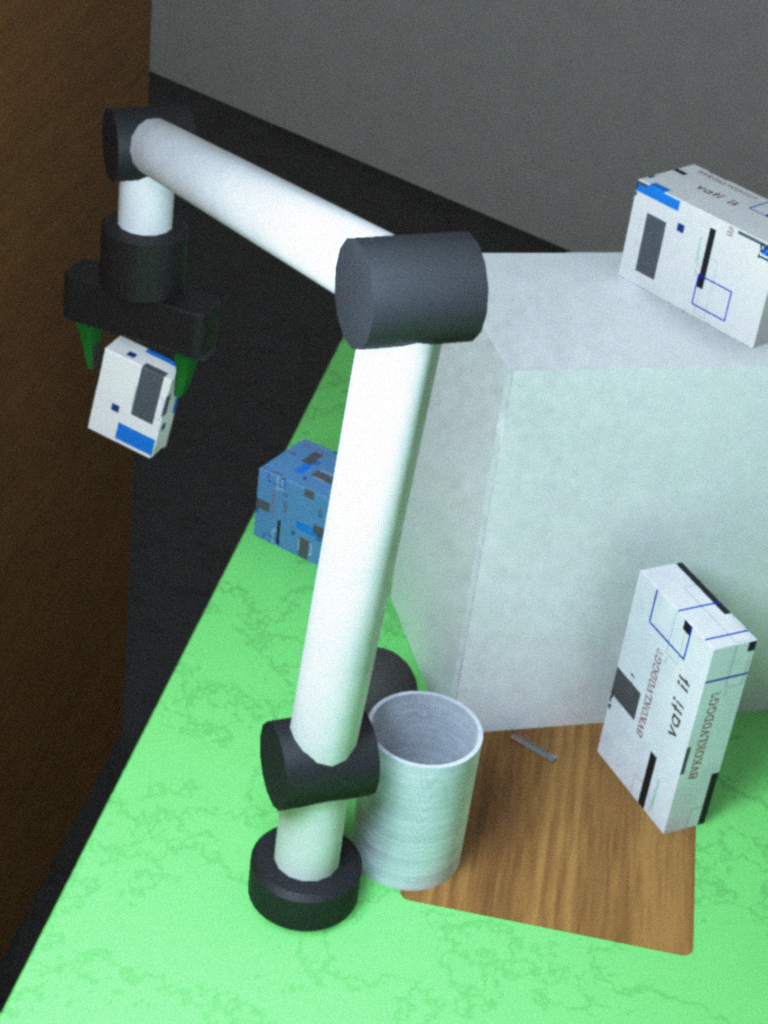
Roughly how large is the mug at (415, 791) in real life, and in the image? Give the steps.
Physical size ≈ 14.0 cm
Opposite edges: (401, 889), (430, 692)
Apparent size = √((430 − 401)² + (889 − 692)²) = 199 px
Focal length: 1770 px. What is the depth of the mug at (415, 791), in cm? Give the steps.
Depth = focal length × physical size / apparent size = 1770 × 14.0 / 199 = 124.5 cm
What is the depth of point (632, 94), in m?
3.93
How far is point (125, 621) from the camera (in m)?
2.50
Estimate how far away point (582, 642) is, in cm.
136.4
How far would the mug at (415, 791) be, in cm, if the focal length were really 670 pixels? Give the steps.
Depth = focal length × physical size / apparent size = 670 × 14.0 / 199 = 47.1 cm
